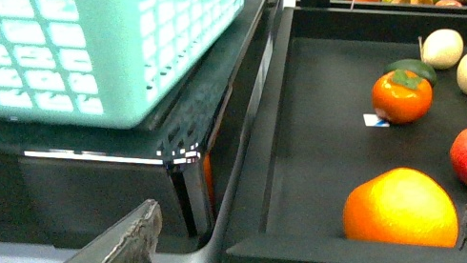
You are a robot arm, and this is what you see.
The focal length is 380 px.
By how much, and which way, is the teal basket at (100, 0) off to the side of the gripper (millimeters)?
85 mm left.
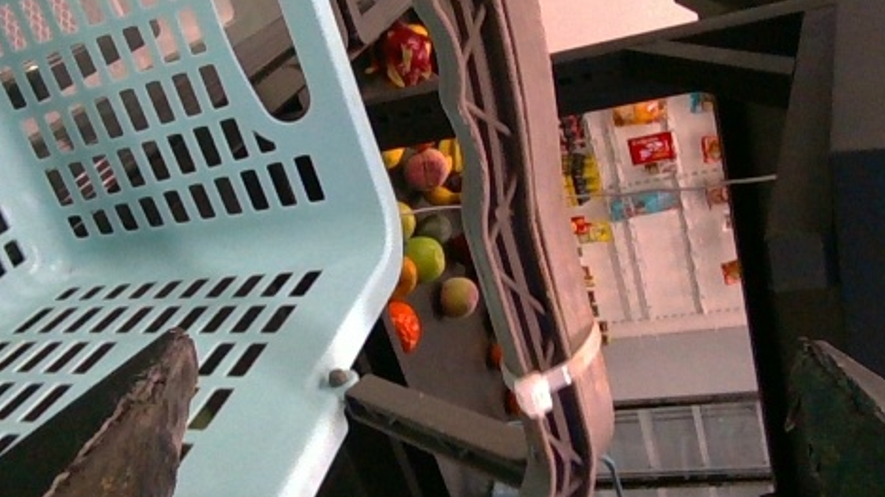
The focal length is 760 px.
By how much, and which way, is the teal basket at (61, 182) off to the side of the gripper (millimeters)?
204 mm left.
